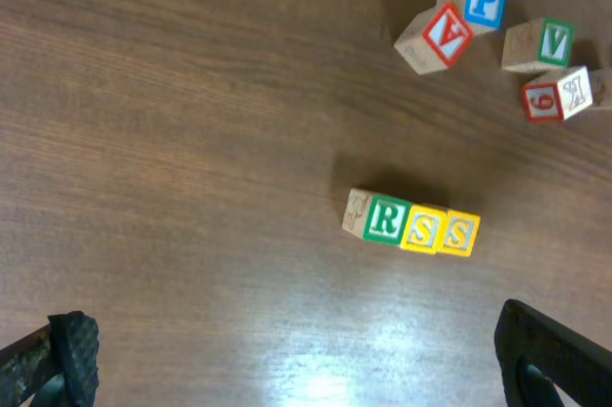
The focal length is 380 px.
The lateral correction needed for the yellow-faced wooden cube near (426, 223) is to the right.
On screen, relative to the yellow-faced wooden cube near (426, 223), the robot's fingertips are lower.
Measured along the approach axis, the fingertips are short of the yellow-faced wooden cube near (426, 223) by 15 centimetres.
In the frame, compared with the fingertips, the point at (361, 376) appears lower.
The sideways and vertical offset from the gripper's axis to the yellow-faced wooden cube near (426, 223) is 10 centimetres to the right and 6 centimetres down.
